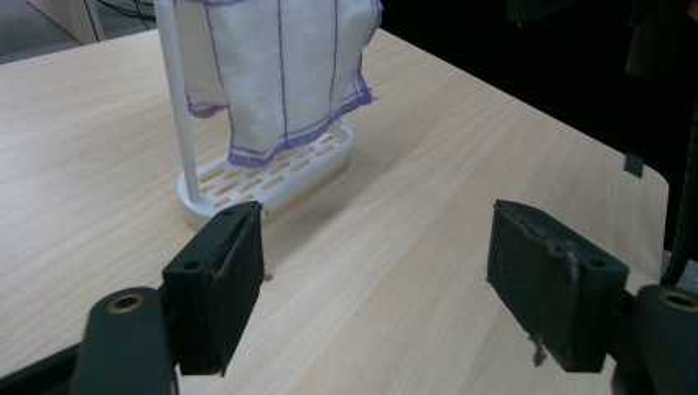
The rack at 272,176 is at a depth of 296 millimeters.
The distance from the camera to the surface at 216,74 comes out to 202 millimeters.
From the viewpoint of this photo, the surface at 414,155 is 370 millimeters away.
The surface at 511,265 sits 86 millimeters from the camera.
